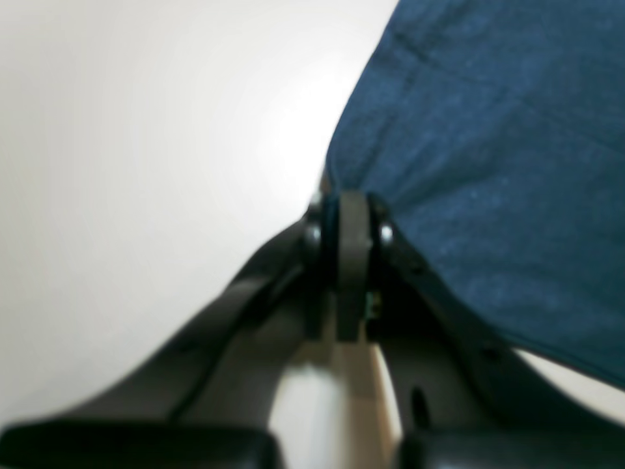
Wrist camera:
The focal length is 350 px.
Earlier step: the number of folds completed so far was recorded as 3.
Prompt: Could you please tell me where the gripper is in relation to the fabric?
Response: The gripper's dark fingers are at the edge of the fabric, which lies to their right.

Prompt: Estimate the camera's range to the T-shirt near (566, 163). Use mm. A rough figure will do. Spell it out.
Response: one hundred forty-five millimetres

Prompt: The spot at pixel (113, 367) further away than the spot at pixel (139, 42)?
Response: no

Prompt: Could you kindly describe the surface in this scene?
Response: It is a plain, pale, off-white surface.

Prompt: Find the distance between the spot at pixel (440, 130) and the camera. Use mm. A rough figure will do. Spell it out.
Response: one hundred forty-five millimetres

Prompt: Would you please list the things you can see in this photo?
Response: Dark blue fabric, black gripper fingers, pale surface.

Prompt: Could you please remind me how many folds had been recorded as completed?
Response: 3 folds.

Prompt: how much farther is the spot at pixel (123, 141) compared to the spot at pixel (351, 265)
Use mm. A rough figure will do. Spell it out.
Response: thirty-nine millimetres

